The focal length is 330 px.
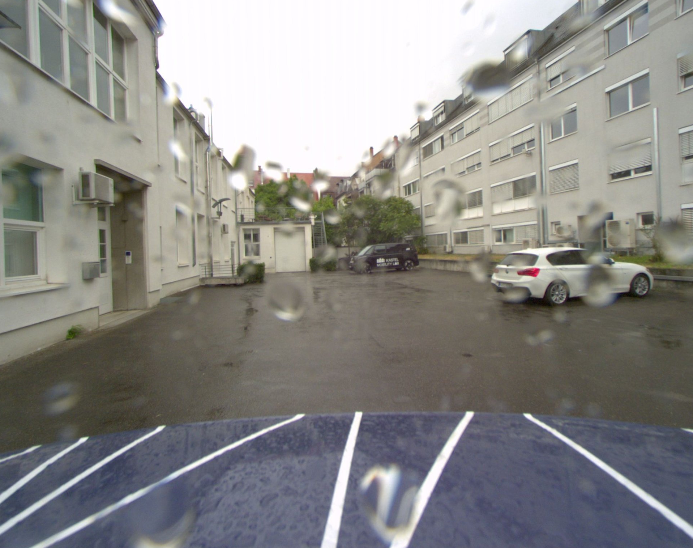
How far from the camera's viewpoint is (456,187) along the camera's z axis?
2795 centimetres

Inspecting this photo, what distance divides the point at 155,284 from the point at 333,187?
64.3 m

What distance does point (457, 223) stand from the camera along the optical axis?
2822 cm

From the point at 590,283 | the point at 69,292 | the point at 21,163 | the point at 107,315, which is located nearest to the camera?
the point at 21,163

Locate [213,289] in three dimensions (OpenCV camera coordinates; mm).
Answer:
(-5864, 631, 15030)

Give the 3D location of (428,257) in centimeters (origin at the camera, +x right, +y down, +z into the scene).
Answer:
(656, -133, 2558)

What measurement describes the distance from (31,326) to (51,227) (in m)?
1.78

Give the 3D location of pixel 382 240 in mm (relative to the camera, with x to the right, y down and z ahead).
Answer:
(3941, -3659, 34645)

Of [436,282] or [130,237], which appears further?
[436,282]

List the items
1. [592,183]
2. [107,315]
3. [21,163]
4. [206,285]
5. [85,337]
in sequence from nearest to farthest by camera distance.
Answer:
1. [21,163]
2. [85,337]
3. [107,315]
4. [206,285]
5. [592,183]

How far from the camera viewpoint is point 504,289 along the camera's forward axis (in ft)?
28.1

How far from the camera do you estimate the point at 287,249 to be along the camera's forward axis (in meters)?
27.1

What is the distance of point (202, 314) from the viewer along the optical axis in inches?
370

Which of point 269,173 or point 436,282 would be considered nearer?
point 436,282

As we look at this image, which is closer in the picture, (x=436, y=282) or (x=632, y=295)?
(x=632, y=295)

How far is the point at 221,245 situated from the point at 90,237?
13.4 meters

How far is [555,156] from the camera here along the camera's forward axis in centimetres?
1807

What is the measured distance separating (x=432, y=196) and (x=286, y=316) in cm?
2658

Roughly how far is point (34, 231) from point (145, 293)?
379 centimetres

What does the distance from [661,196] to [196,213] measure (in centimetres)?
2061

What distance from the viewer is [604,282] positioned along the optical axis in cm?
809

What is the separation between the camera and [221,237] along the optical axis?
2005 cm

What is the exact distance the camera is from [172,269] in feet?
42.0
